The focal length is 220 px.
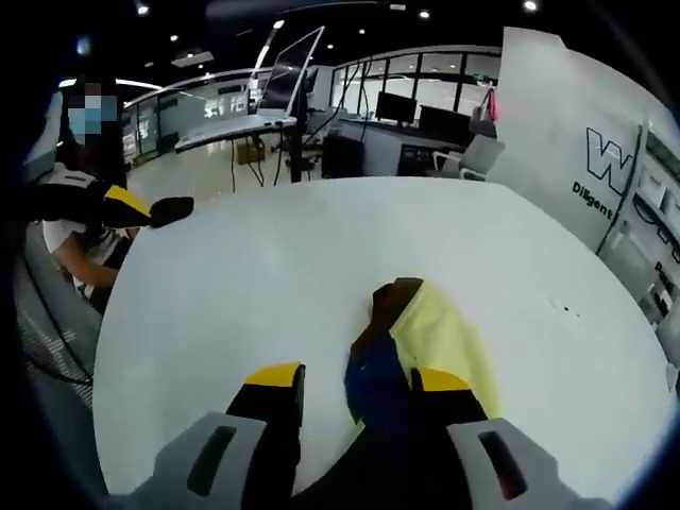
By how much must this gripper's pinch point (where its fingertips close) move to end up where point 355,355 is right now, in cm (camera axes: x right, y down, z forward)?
(-1.0, 0.6, 1.9)

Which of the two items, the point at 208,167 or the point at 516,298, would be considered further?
the point at 208,167

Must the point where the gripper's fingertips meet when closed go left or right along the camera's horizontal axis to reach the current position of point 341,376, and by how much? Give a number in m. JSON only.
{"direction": "left", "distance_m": 0.020}

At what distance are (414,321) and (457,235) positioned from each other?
24.7cm

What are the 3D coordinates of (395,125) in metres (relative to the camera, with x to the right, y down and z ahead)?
(0.514, -1.693, 2.291)

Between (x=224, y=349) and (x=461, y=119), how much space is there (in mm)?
3414

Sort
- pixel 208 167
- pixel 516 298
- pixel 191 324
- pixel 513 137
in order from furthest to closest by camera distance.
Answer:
pixel 208 167 > pixel 513 137 > pixel 516 298 > pixel 191 324

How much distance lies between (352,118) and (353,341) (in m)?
2.758

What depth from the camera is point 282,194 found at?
0.381 m

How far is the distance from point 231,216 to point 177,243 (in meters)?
0.097

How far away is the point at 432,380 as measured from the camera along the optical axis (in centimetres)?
8.6

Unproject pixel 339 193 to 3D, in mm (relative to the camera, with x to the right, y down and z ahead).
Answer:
(-25, -135, 402)

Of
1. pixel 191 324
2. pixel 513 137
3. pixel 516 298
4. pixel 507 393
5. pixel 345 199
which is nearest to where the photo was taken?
pixel 507 393

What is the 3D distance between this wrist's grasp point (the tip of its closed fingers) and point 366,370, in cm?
1.3

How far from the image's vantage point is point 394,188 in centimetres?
45.8

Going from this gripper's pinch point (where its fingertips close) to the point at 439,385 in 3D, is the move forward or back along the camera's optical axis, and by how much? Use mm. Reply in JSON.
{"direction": "back", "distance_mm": 46}

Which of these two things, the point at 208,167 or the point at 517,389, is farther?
the point at 208,167

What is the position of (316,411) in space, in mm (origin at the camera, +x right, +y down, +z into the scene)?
(-25, 98, 127)

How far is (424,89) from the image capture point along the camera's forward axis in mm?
2967

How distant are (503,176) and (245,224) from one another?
265.1 centimetres

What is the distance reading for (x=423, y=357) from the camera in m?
0.124

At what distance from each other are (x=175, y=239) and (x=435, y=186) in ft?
1.852

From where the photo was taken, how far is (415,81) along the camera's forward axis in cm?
300.5

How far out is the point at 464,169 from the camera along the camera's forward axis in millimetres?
1441

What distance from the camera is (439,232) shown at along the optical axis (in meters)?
0.331

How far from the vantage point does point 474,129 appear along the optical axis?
176.6 cm

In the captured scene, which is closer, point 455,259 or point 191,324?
point 191,324
